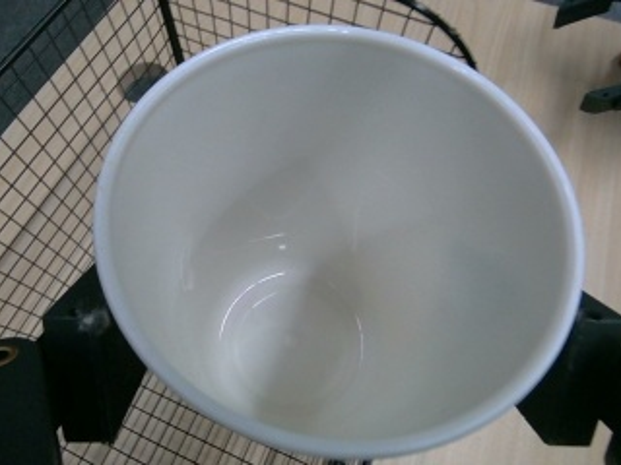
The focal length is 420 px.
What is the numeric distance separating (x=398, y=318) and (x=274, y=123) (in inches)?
2.12

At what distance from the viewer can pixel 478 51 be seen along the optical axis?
415 millimetres

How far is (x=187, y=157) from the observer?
7.0cm

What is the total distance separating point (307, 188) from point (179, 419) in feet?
0.73

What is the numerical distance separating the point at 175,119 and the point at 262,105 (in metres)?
0.02

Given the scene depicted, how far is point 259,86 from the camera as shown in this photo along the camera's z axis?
0.229 ft

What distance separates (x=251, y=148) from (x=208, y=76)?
0.070 feet

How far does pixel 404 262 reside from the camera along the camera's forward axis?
0.318 feet

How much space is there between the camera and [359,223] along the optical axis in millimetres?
103

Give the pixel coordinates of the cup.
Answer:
(334, 233)

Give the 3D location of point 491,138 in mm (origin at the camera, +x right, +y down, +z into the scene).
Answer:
(27, -14, 66)

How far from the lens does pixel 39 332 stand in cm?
27.3

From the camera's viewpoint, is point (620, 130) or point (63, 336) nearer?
point (63, 336)

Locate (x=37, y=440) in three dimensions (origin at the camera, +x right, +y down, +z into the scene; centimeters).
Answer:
(-3.2, 2.5, 4.7)

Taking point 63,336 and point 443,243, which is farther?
point 443,243

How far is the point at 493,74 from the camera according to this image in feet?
1.33

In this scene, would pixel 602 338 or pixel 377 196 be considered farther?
pixel 377 196

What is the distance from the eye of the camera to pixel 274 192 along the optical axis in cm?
9.8
